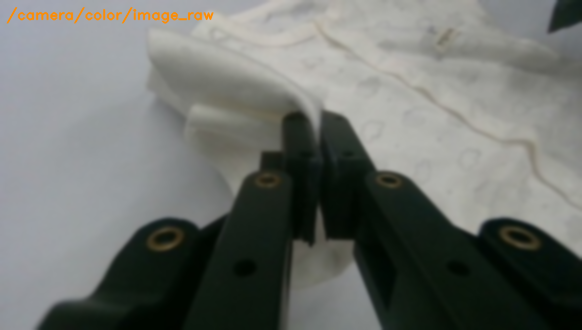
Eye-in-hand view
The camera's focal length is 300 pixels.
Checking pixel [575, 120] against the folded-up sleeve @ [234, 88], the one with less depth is the folded-up sleeve @ [234, 88].
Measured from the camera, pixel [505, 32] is 25.7 cm away.
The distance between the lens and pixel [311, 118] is 11.1 cm.
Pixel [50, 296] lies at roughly 12.9 cm from the camera.
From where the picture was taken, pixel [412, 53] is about 22.8 cm away.
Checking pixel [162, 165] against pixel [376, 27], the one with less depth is pixel [162, 165].
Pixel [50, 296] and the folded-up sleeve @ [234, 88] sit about 12.1 cm from each other.
